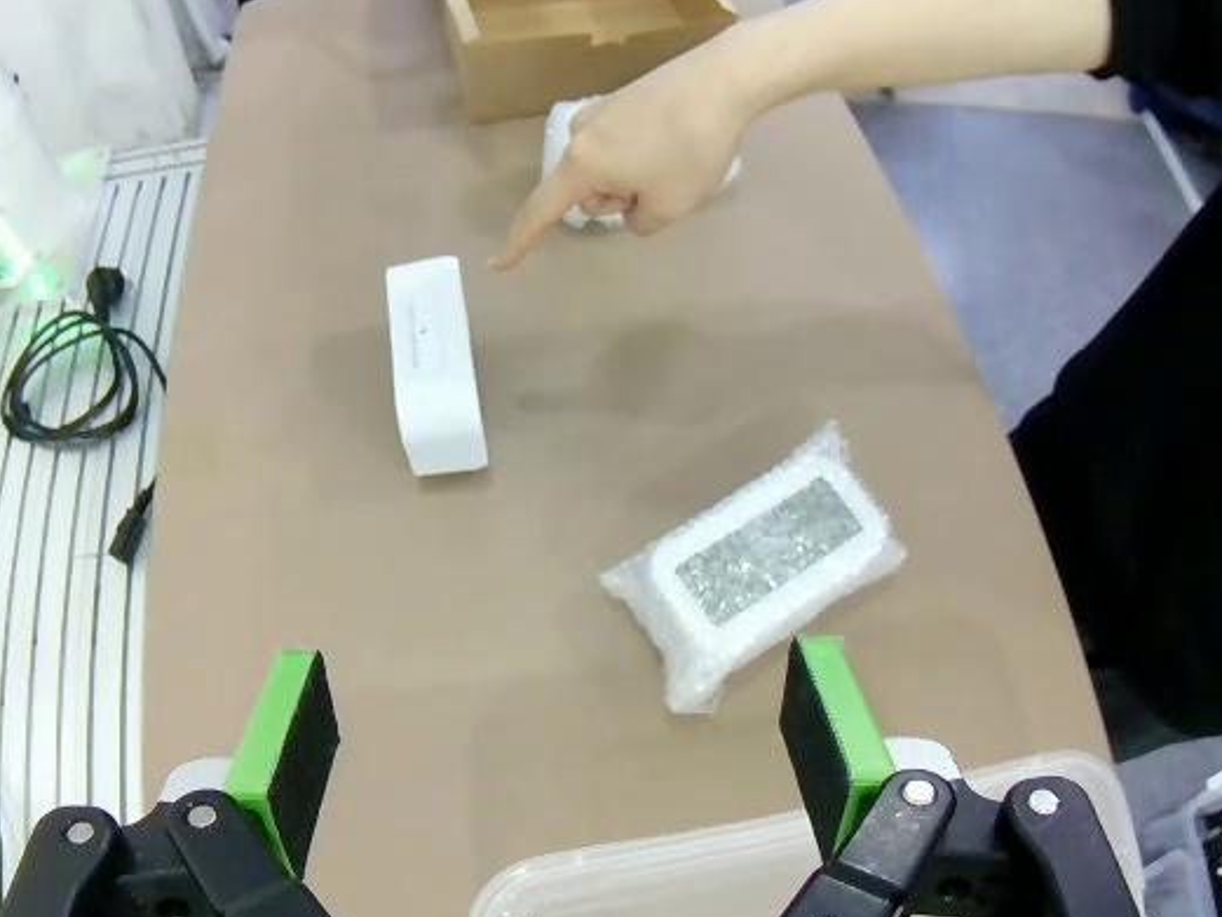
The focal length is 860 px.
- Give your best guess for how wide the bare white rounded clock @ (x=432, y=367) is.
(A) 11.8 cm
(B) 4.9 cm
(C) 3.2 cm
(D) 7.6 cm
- (B)
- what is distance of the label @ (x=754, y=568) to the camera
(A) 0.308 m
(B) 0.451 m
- (B)
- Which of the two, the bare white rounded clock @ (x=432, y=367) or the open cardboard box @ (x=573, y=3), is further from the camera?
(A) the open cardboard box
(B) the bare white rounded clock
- (A)
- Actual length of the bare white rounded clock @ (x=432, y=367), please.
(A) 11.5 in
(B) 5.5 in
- (B)
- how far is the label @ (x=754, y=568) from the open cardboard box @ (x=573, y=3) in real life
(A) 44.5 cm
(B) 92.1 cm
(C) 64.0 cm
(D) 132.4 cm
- (C)
